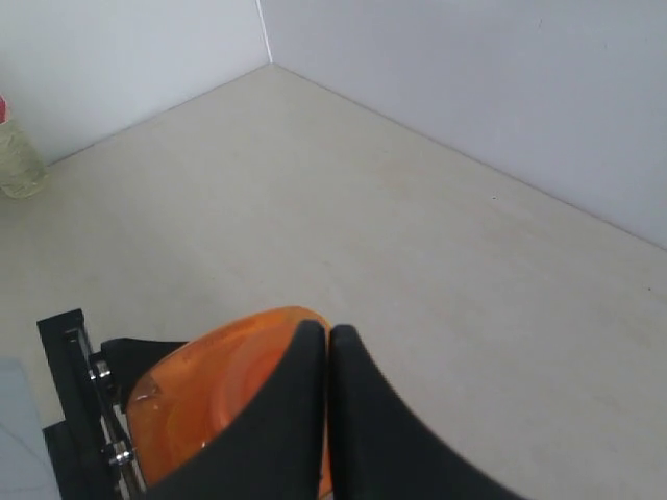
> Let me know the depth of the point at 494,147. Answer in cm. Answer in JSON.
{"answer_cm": 57.5}
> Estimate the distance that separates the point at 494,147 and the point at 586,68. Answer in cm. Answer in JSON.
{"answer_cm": 14.0}
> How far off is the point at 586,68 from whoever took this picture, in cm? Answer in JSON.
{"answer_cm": 44.9}
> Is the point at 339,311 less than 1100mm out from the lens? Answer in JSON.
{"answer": true}
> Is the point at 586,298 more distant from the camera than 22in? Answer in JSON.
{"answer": false}
